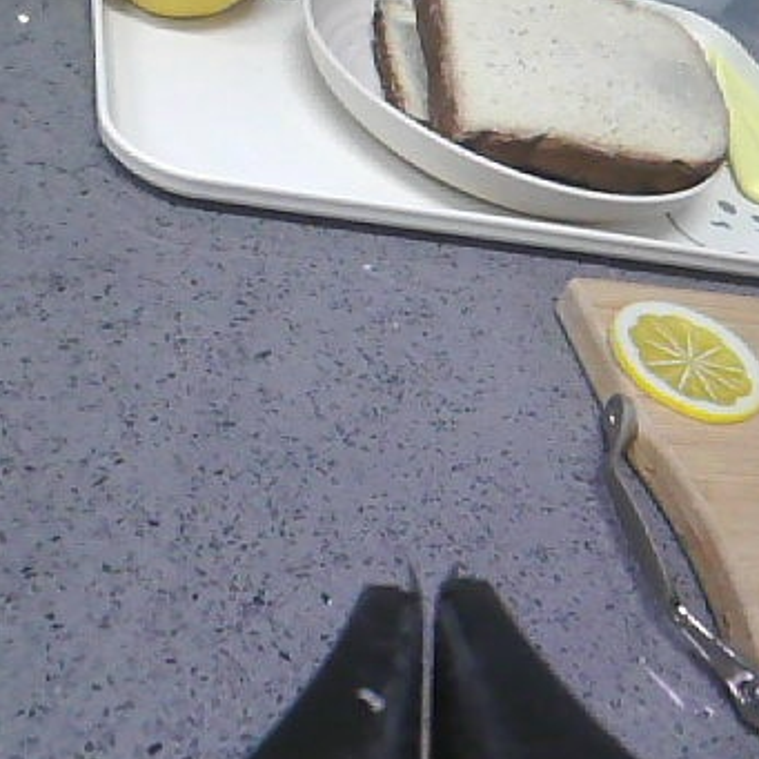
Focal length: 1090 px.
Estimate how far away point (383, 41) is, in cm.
48.3
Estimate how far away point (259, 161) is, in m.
0.41
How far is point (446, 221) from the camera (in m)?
0.41
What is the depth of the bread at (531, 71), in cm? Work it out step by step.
Physical span: about 13.8 cm
Edge pixels: (421, 44), (725, 120)
Span in the image = sqrt((725 - 421)^2 + (120 - 44)^2) = 313 px
Depth = focal length * physical span / span in the image = 1090 * 13.8 / 313 = 48.1 cm
